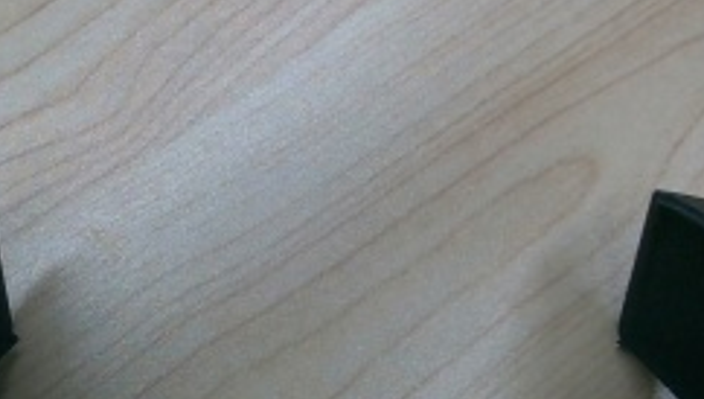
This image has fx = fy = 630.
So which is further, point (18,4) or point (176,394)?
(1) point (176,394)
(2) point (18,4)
2
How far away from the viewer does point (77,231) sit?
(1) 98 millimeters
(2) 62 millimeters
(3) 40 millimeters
1
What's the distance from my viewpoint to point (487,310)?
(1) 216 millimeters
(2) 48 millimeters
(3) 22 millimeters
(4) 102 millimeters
4
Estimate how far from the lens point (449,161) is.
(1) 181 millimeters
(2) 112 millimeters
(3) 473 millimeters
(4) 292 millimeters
2
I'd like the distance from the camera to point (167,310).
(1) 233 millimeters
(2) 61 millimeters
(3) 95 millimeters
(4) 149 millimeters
3
